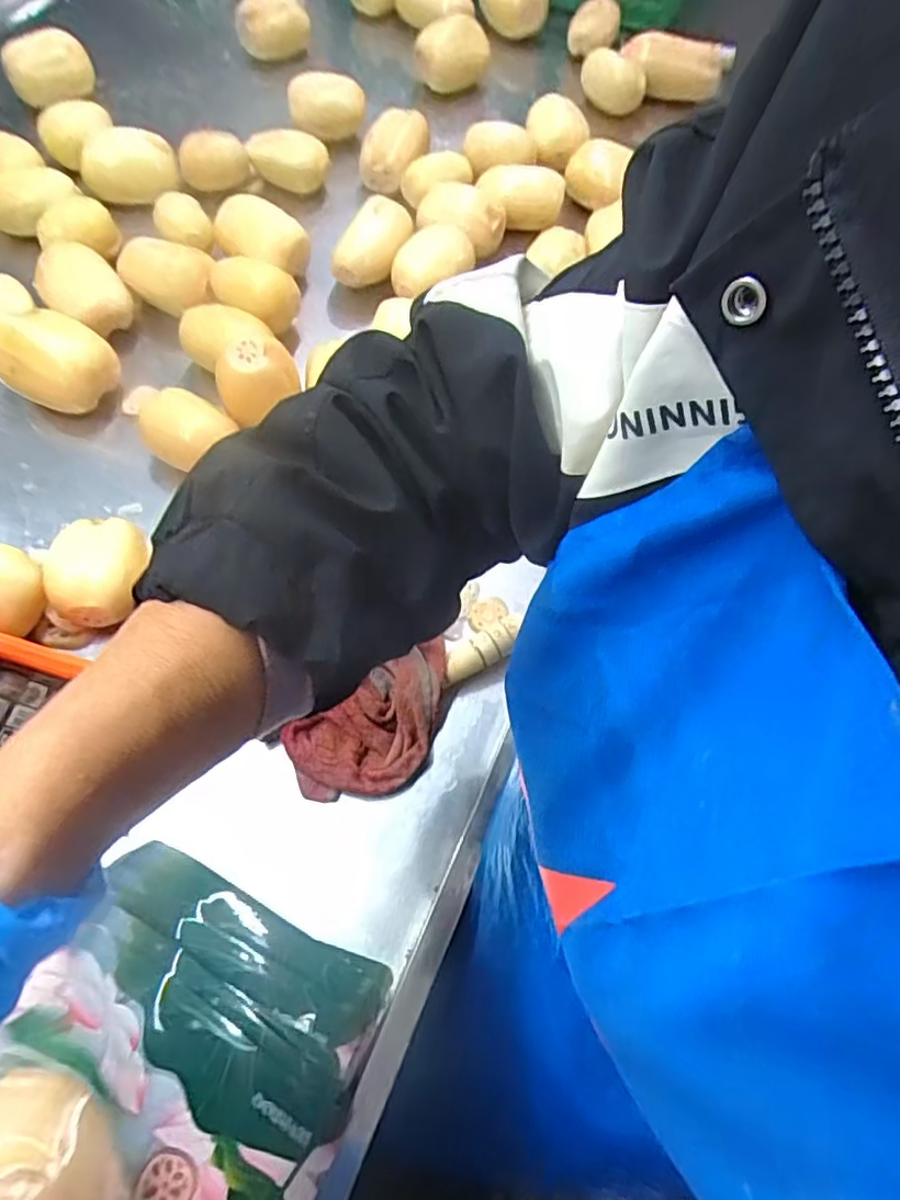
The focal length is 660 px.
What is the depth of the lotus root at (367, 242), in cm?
67.3
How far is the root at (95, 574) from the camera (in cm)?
51.8
